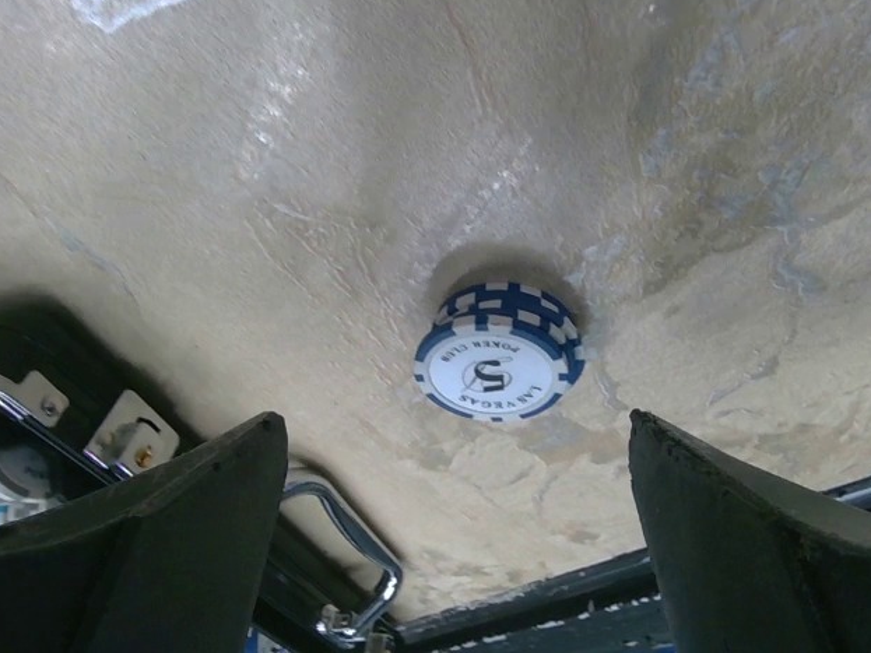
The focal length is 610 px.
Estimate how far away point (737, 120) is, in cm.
11.8
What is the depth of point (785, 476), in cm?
20.8
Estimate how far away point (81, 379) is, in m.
0.178
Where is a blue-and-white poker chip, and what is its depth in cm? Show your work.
Location: (499, 362)
Opposite edges: (436, 316), (565, 392)
Size in pixels = sqrt((565 - 436)^2 + (392 - 316)^2) = 150 px
Real size: about 3.9 cm
Depth = focal length * real size / size in pixels = 610 * 3.9 / 150 = 15.9 cm
